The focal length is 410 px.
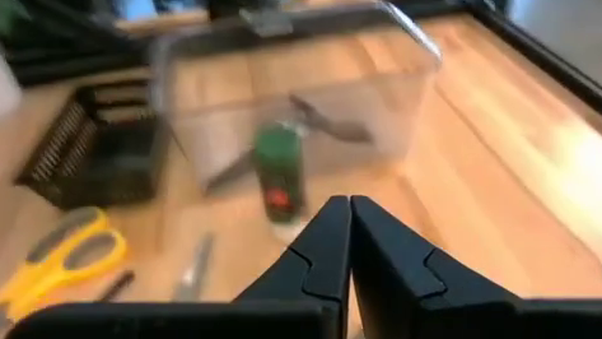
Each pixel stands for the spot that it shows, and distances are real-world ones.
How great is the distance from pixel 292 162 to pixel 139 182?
0.16 metres

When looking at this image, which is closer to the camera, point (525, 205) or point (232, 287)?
point (232, 287)

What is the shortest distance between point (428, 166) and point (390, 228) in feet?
1.06

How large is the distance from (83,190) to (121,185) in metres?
0.03

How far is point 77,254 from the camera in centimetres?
34.5

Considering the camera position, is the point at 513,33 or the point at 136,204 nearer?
the point at 136,204

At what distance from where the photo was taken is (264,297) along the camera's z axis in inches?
2.35

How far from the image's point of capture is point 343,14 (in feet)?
1.98

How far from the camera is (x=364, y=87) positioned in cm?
32.0

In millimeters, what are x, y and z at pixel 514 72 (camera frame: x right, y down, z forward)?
(264, -120, 493)

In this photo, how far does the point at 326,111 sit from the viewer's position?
33.1 cm

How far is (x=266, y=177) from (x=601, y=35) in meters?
2.66

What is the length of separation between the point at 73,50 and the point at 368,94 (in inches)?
18.84

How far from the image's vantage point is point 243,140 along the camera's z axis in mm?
340

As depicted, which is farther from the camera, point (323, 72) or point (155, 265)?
point (323, 72)

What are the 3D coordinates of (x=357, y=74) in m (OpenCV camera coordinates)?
(0.071, -0.120, 0.517)

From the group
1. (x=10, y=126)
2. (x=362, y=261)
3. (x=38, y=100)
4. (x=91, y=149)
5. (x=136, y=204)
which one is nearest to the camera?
(x=362, y=261)

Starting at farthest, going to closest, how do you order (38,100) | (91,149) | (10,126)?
(38,100)
(10,126)
(91,149)

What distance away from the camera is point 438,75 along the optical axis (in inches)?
19.77

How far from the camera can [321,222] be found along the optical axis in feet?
0.29

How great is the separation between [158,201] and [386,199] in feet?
0.68

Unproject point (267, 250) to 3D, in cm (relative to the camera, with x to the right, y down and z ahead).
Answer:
(-2.6, 6.4, 33.7)

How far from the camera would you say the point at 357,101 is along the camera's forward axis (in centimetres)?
33.0
